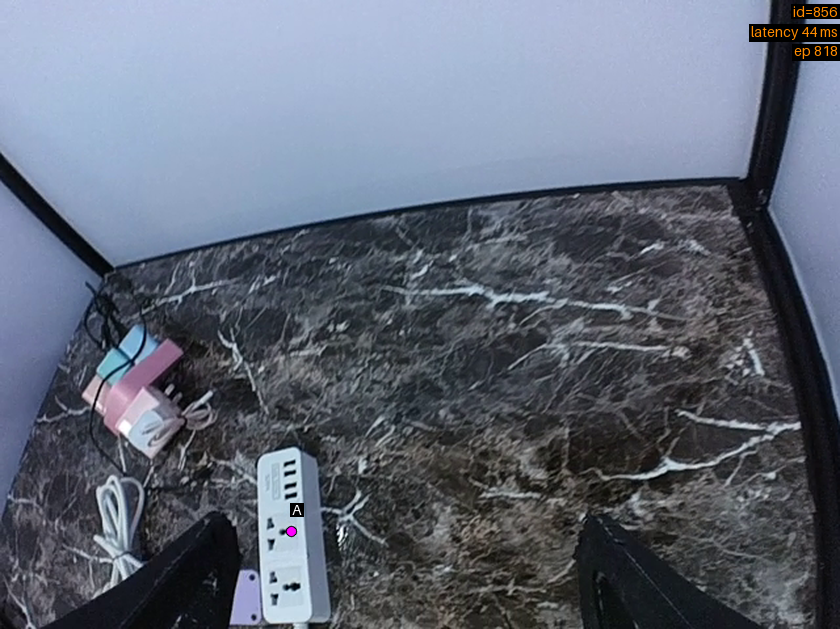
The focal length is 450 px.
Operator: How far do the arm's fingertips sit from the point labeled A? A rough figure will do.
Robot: Around 0.30 m, I'd say.
